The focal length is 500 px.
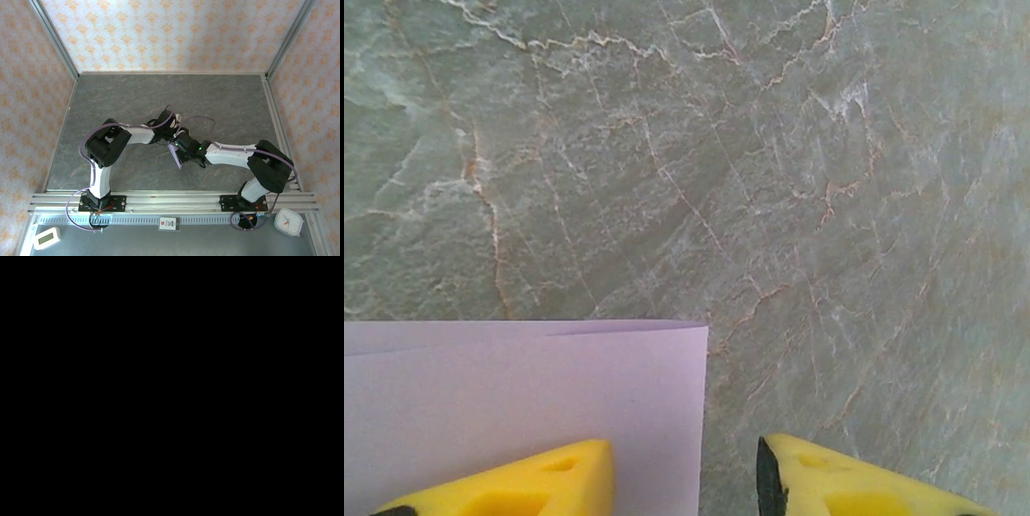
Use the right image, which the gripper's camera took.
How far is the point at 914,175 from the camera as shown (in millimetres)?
203

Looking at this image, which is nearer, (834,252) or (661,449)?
(661,449)

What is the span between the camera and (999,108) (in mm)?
282

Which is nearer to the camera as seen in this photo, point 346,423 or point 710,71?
point 346,423

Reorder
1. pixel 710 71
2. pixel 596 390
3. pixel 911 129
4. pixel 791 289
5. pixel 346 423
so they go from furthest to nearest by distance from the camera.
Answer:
pixel 911 129 → pixel 791 289 → pixel 710 71 → pixel 596 390 → pixel 346 423

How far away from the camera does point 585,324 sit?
0.095m

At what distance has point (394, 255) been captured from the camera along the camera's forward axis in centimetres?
7.2

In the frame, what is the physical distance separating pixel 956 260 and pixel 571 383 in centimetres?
21.3

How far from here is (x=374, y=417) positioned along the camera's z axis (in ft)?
0.226

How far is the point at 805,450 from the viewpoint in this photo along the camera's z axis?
82 millimetres

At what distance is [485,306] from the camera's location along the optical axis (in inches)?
3.20

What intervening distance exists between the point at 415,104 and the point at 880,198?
0.154m

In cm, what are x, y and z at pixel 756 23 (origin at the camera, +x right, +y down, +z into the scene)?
(1.8, -6.0, 13.0)

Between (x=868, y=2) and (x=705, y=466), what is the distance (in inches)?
6.19

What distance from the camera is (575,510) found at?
68mm

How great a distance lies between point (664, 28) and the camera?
0.356 ft

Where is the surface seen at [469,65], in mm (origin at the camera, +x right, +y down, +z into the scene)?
(-35, -31, 79)

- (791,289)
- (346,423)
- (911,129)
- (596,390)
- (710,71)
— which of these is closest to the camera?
(346,423)

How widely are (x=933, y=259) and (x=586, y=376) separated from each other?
7.20 inches

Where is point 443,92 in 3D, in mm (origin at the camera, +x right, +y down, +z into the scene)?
(-38, -25, 76)

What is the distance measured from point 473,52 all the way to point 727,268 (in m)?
0.072

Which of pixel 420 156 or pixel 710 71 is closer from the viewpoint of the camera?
pixel 420 156

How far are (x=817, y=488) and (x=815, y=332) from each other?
0.087 m
